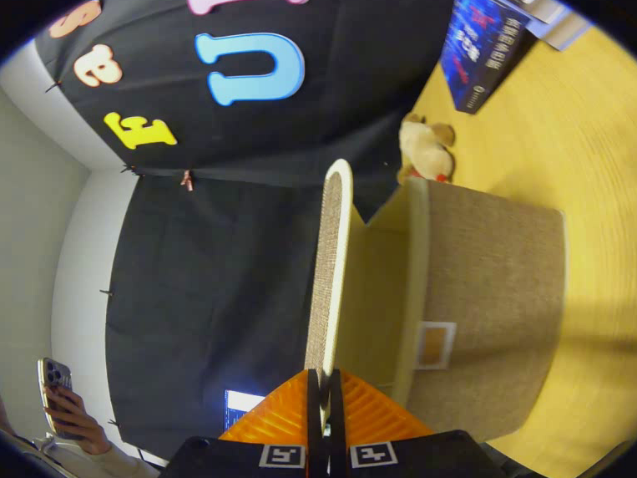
distance camera to the point at (194, 246) (cm) ... 118.3
depth of the grey-beige fabric storage box seen at (494, 307) (cm) ... 16.6
the small cream plush toy seen at (422, 148) z distance from camera (cm) ... 49.1
the point at (110, 218) depth from viewpoint (cm) ... 128.5
estimated depth of the point at (517, 325) (cm) ... 16.5
the point at (285, 289) observed depth (cm) ... 108.9
